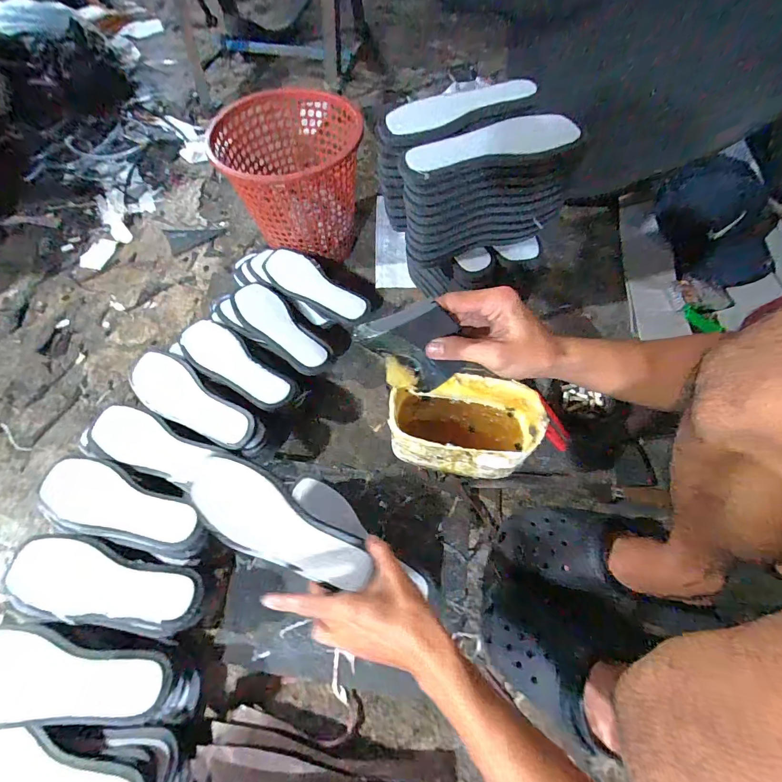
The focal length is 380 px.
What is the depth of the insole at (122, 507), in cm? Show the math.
Edge pixels: (38, 491), (206, 532)
Physical size ≈ 22.7 cm
Size in the image = √((206 - 38)² + (532 - 491)²) = 173 px
Depth = focal length · physical size / size in the image = 380 · 22.7 / 173 = 49.9 cm
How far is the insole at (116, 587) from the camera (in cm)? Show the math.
Edge pixels: (5, 571), (204, 602)
Physical size ≈ 23.9 cm
Size in the image = √((204 - 5)² + (602 - 571)²) = 201 px
Depth = focal length · physical size / size in the image = 380 · 23.9 / 201 = 45.2 cm
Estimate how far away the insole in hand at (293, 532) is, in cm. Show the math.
Edge pixels: (192, 481), (374, 572)
Physical size ≈ 22.9 cm
Size in the image = √((374 - 192)² + (572 - 481)²) = 203 px
Depth = focal length · physical size / size in the image = 380 · 22.9 / 203 = 42.9 cm
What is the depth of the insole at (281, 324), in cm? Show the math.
Edge pixels: (238, 289), (323, 369)
Physical size ≈ 19.8 cm
Size in the image = √((323 - 238)² + (369 - 289)²) = 117 px
Depth = focal length · physical size / size in the image = 380 · 19.8 / 117 = 64.3 cm
